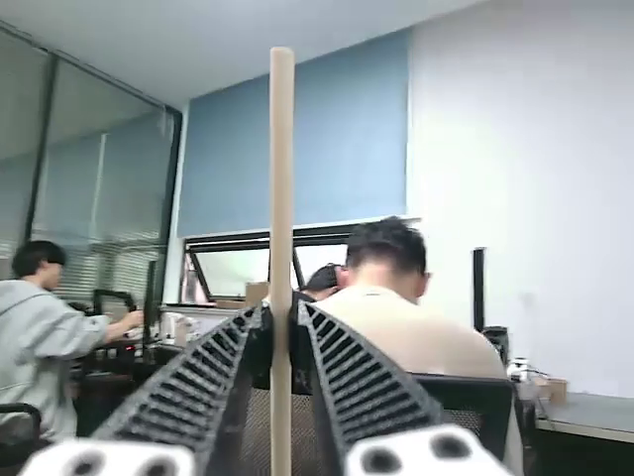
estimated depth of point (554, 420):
137.5 centimeters
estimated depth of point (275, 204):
13.2 centimeters
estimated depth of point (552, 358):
213.1 centimeters
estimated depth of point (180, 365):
10.2 centimeters
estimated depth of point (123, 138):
396.5 centimeters
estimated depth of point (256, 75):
376.4 centimeters
